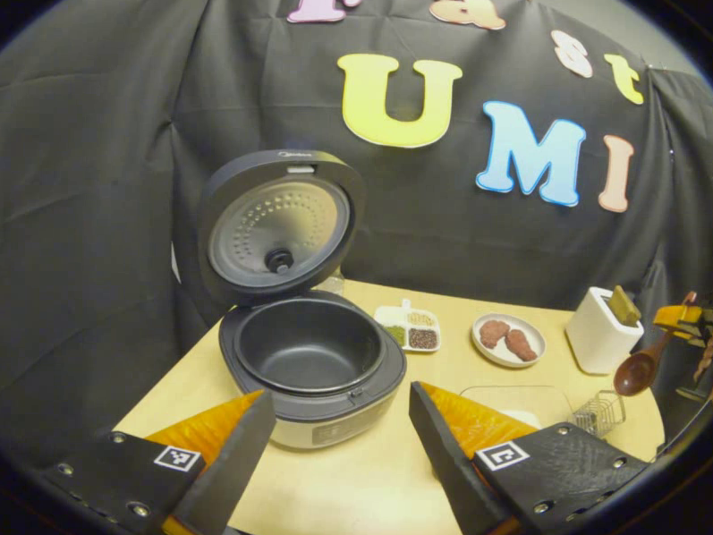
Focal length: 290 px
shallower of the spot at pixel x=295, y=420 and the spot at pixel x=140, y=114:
The spot at pixel x=295, y=420.
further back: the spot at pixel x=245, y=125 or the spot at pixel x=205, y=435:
The spot at pixel x=245, y=125.
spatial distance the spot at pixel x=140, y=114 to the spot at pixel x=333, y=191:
82.2 cm.
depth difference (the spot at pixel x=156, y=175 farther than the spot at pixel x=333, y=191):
34.9 cm.
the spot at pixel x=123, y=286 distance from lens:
71.3 cm.
